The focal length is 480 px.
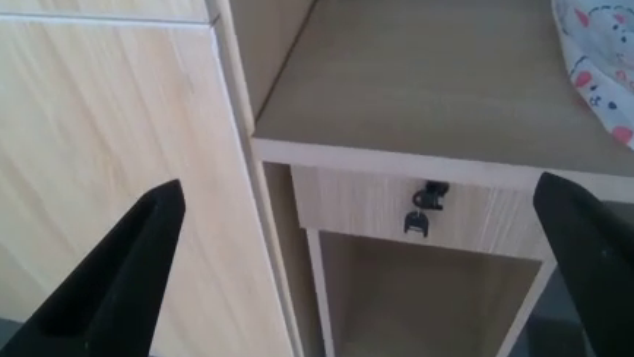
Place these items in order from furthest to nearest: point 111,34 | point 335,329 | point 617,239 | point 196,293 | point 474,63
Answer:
point 335,329 > point 196,293 > point 474,63 > point 111,34 > point 617,239

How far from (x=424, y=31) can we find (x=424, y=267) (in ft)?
1.91

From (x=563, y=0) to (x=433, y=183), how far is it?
0.21 meters

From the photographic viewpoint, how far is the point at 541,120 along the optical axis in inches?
17.72

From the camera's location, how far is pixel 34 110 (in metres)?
0.49

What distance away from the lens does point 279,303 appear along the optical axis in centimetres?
67.8

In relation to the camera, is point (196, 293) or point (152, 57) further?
point (196, 293)

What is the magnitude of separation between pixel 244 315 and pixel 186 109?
39.6cm

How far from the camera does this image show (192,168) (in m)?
0.50

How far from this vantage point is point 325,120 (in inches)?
18.41

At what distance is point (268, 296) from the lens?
66.7cm

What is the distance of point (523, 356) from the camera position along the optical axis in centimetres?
99.5

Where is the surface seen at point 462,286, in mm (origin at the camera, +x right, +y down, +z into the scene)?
(303, 224, 975)

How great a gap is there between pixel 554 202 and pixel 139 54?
377mm

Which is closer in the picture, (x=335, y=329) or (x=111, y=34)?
(x=111, y=34)

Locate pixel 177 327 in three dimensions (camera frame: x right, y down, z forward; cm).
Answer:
(-24.3, 26.2, 82.3)

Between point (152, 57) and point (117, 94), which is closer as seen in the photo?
point (152, 57)

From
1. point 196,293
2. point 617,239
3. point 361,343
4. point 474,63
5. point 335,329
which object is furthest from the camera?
point 361,343

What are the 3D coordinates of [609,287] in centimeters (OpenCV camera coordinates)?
(6.0, 2.3, 9.7)

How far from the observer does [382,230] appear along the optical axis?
53.1 centimetres

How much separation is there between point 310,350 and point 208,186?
0.47 meters

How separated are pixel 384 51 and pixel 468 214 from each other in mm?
199

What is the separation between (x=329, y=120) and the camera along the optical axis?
0.47 metres
